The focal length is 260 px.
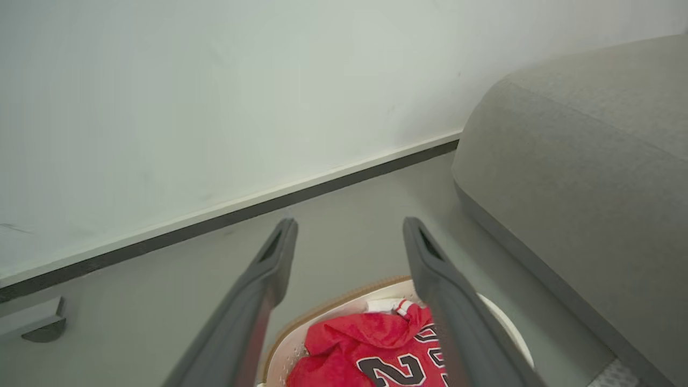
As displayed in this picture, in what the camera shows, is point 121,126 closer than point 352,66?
Yes

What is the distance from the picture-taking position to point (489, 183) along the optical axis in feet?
1.606

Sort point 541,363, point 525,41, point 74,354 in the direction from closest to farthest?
point 541,363, point 74,354, point 525,41

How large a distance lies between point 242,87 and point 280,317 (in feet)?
1.453

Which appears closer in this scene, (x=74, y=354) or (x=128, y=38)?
(x=128, y=38)

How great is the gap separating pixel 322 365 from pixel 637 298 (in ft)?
1.377

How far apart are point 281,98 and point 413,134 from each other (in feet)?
1.264

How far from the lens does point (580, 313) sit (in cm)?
42.1

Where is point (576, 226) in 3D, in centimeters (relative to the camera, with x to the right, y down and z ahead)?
(33.1, 3.1, 36.6)

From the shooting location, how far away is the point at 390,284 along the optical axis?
0.383 meters

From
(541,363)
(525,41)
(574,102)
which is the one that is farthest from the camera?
(525,41)

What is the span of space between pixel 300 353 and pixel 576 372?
17.58 inches

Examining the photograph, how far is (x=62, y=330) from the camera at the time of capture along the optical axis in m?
0.496

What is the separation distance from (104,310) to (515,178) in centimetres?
84.2

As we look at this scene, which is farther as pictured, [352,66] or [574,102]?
[352,66]

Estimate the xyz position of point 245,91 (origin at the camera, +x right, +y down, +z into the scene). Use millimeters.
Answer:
(-192, -219, 498)

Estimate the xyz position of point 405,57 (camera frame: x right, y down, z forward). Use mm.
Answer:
(134, -333, 586)

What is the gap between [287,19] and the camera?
452mm

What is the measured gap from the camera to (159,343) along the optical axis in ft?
1.569

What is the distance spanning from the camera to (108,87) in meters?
0.407

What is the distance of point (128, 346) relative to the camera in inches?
18.74

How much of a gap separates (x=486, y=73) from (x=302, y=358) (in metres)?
0.808

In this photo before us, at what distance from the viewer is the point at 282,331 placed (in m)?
0.334
